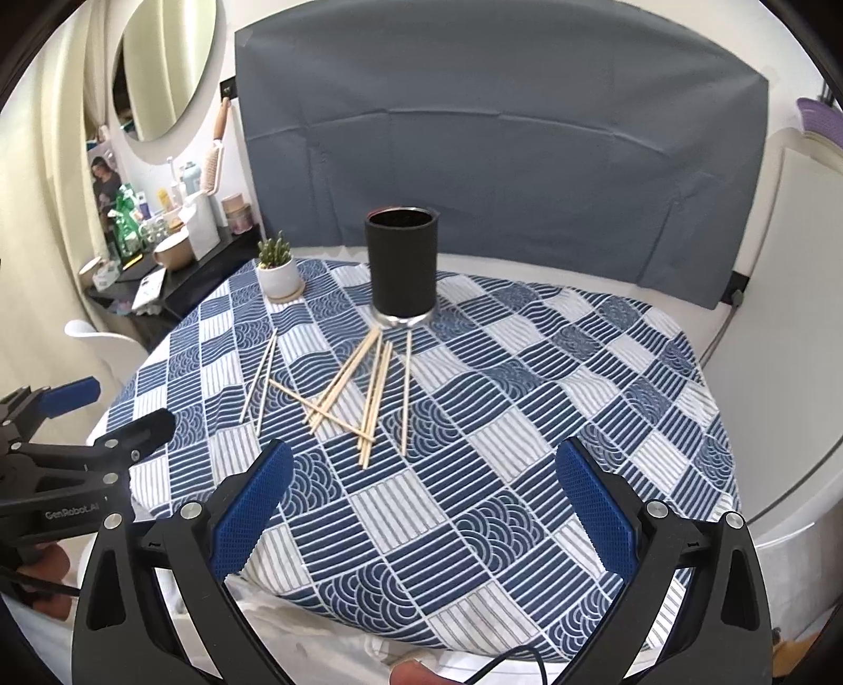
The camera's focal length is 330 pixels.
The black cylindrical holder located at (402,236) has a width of 9.8 centimetres.
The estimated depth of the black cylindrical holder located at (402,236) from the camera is 41.7 centimetres.
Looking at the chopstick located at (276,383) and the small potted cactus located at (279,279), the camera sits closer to the chopstick.
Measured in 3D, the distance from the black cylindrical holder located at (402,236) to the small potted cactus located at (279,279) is 26.1 centimetres.
